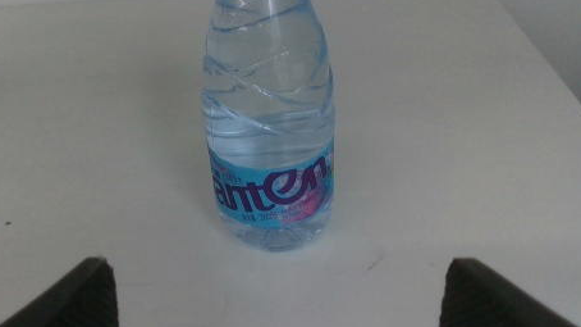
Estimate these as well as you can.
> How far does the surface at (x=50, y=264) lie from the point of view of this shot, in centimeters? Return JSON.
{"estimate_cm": 31.8}
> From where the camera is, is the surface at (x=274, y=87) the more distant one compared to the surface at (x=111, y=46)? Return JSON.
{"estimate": false}
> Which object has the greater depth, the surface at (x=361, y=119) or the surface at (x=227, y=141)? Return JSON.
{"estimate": "surface at (x=361, y=119)"}
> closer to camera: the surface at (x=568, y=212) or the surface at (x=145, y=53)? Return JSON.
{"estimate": "surface at (x=568, y=212)"}
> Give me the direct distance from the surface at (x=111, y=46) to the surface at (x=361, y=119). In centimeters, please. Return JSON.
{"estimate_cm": 25.4}
